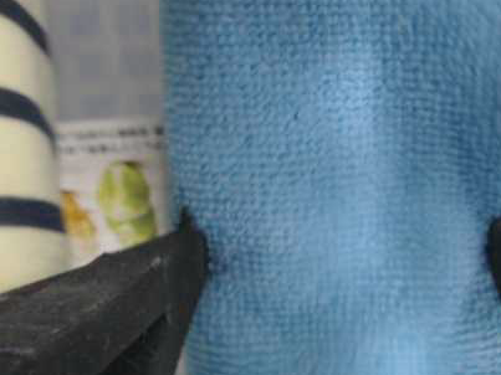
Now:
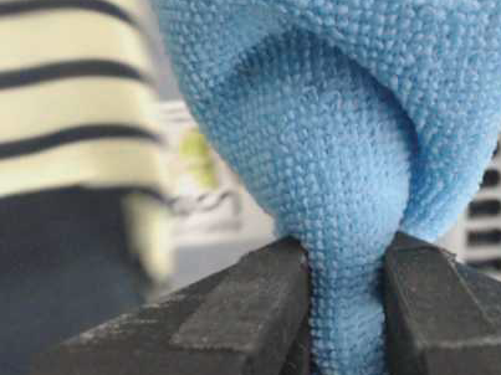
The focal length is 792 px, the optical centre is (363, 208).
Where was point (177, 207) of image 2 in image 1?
[67, 232]
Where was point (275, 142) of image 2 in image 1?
moved
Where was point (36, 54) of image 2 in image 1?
out of view
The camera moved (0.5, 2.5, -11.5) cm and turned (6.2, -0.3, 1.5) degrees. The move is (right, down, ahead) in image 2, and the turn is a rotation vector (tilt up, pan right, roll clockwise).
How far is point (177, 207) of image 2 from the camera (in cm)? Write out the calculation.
In image 1: (67, 232)
Lens distortion: small
Without the rotation = (67, 232) rotated by (-6.2, 0.3, -1.5) degrees = (71, 326)
Disparity in y = 326 − 207 = 119 px
Pixels from centre = 326 − 208 = 118 px
Depth = (focal length × move down − pixels from centre × move ahead) / disparity = (792 × 2.5 − 118 × (-11.5)) / 119 = (1980 − (-1357)) / 119 = 3337 / 119 = 28.0 cm
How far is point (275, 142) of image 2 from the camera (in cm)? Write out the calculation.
In image 1: it moved, so can't triangulate
Depth by eye ≈ 13.3 cm
